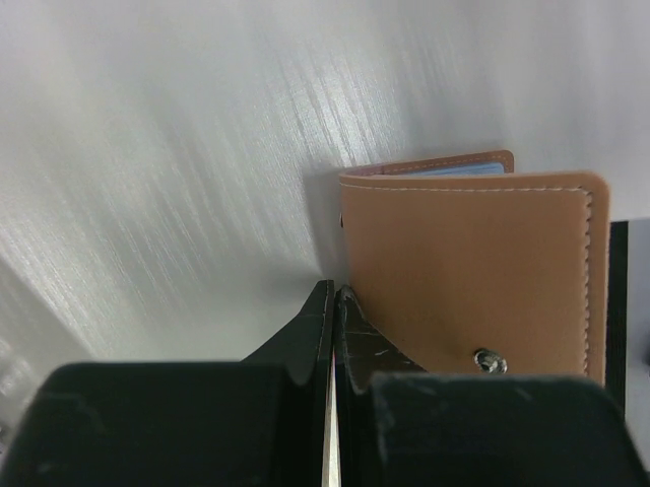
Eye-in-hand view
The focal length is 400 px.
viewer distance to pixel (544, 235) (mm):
80
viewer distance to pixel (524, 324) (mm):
88
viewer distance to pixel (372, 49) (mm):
135
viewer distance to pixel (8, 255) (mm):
115
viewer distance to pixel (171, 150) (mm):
122
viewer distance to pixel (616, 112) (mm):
175
